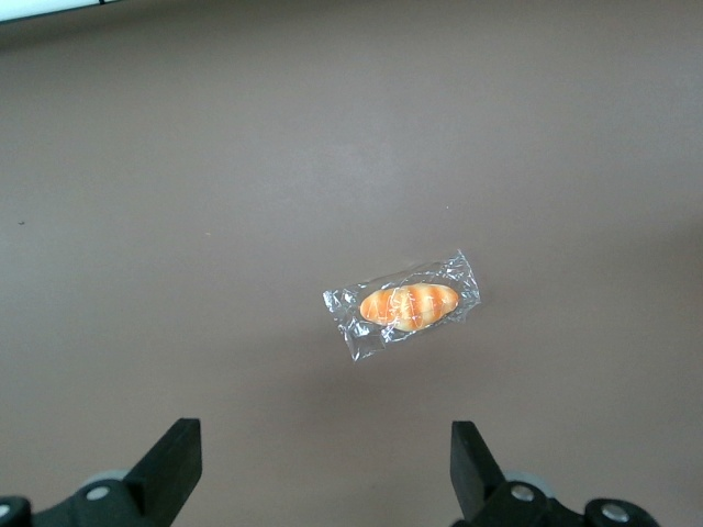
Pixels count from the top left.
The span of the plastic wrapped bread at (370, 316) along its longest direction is 20.1 cm.
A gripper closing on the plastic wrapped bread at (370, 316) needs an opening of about 8.9 cm.
